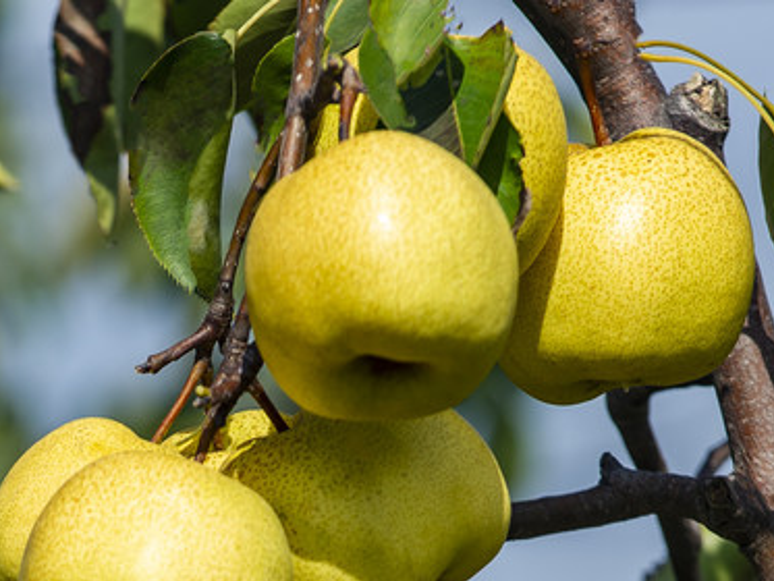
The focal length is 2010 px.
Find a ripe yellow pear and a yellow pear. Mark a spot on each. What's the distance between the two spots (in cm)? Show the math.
Ripe yellow pear: at (380, 279), depth: about 49.6 cm
Yellow pear: at (374, 528), depth: about 54.5 cm
Difference across the image: about 6.5 cm
Depth difference = 54.5 - 49.6 = 4.9 cm
Total distance = sqrt(difference across the image^2 + depth difference^2) = sqrt(6.5^2 + 4.9^2) = 8.1 cm
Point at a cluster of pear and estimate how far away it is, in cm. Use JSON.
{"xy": [233, 552], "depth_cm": 50.5}
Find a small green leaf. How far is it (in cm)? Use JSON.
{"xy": [183, 156], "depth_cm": 59.5}
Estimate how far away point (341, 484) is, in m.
0.550
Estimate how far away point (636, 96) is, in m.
0.695
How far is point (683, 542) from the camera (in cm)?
81.7
